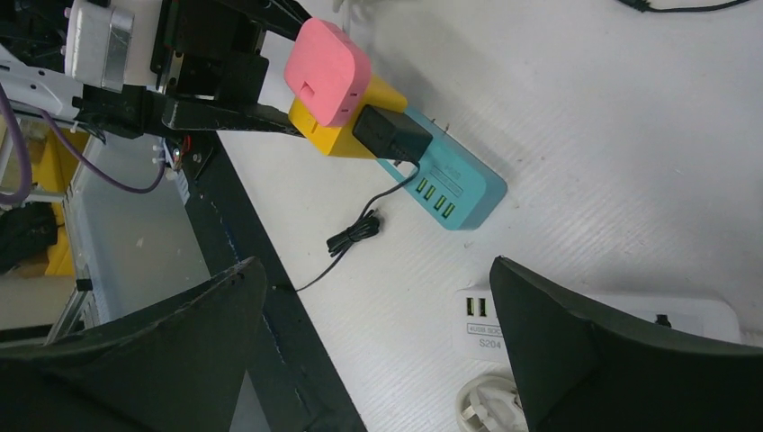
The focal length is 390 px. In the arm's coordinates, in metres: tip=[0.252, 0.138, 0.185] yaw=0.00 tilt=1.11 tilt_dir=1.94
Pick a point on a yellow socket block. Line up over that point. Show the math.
Yellow socket block: pixel (335, 141)
Spot straight below the gripper: (516, 263)
Offset right in the picture ≈ -0.084 m
Offset up in the picture ≈ 0.082 m
Picture right, in the arm's axes = (cos(yaw), sin(yaw)) = (cos(0.00), sin(0.00)) = (1.000, 0.000)
Picture up, in the arm's axes = (-sin(yaw), cos(yaw)) = (0.000, 1.000)
Move = offset right × picture right + offset up × picture up = -0.084 × (1.000, 0.000) + 0.082 × (0.000, 1.000) = (-0.084, 0.082) m
Target = tip + move = (0.252, 0.138) + (-0.084, 0.082) = (0.168, 0.220) m
Distance to move = √((-0.084)² + 0.082²) = 0.117 m
Lined up before moving (within 0.02 m)? 0.117 ≥ 0.02, so no
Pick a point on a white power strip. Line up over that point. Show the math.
White power strip: pixel (700, 317)
Spot straight below the gripper: (516, 263)
Offset right in the picture ≈ 0.103 m
Offset up in the picture ≈ -0.028 m
Picture right, in the arm's axes = (cos(yaw), sin(yaw)) = (cos(0.00), sin(0.00)) = (1.000, 0.000)
Picture up, in the arm's axes = (-sin(yaw), cos(yaw)) = (0.000, 1.000)
Move = offset right × picture right + offset up × picture up = 0.103 × (1.000, 0.000) + (-0.028) × (0.000, 1.000) = (0.103, -0.028) m
Target = tip + move = (0.252, 0.138) + (0.103, -0.028) = (0.355, 0.110) m
Distance to move = √(0.103² + (-0.028)²) = 0.107 m
Lined up before moving (within 0.02 m)? 0.107 ≥ 0.02, so no
